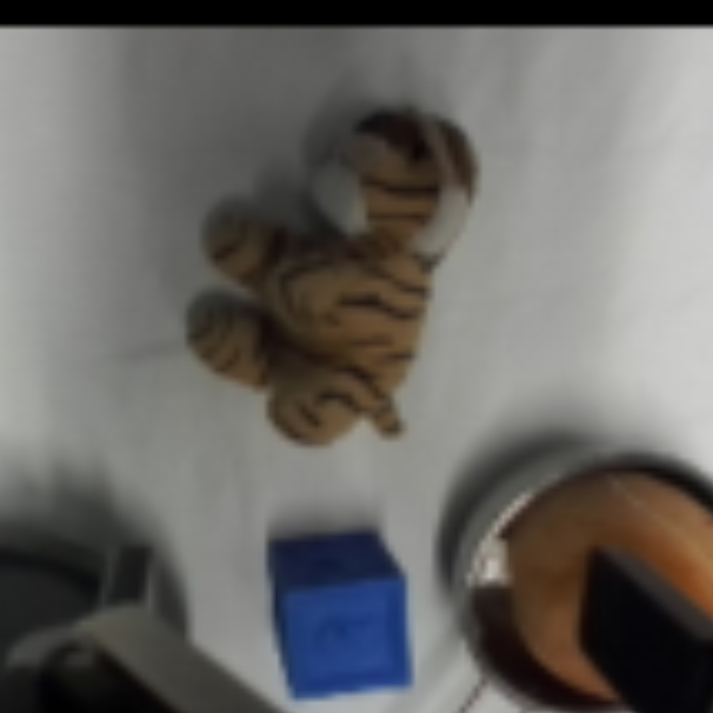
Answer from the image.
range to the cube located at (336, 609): 35 cm.
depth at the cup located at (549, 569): 37 cm.
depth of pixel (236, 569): 39 cm.
